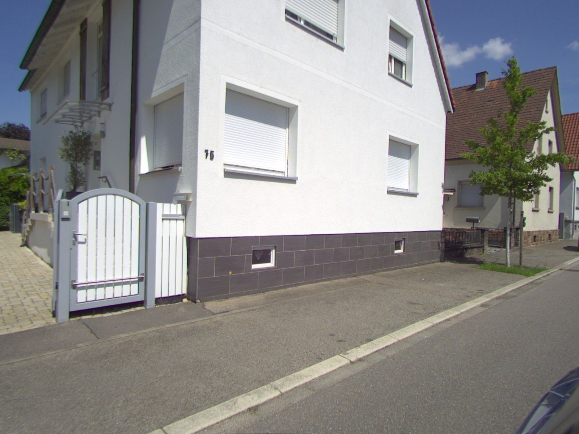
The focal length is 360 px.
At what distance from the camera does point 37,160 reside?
575 inches

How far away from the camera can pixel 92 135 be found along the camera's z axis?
922 cm

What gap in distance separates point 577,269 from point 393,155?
693 cm

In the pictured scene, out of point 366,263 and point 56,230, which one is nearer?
point 56,230

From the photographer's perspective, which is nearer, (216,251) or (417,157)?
(216,251)

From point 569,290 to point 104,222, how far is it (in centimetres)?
913

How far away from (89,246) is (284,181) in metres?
3.38

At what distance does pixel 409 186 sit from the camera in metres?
10.4

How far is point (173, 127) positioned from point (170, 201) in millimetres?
1403

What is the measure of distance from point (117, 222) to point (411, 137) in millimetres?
7881

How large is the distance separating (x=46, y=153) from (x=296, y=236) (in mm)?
11788

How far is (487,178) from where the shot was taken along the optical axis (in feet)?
34.7

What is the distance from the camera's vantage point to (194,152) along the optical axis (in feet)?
17.5

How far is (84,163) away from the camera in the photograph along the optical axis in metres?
8.97

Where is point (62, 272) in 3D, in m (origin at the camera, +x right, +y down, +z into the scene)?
(-2.78, 0.65, 4.27)

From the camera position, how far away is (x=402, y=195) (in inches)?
378

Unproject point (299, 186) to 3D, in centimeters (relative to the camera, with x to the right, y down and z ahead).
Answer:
(17, -56, 683)

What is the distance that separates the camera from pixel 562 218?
27583mm

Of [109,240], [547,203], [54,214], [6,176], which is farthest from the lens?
[547,203]

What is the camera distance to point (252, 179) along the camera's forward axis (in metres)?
6.03

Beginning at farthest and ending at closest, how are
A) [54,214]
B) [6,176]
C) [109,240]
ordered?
1. [6,176]
2. [109,240]
3. [54,214]

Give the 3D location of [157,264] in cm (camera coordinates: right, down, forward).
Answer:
(-195, 68, 520)

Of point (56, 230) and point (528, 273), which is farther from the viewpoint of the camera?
point (528, 273)
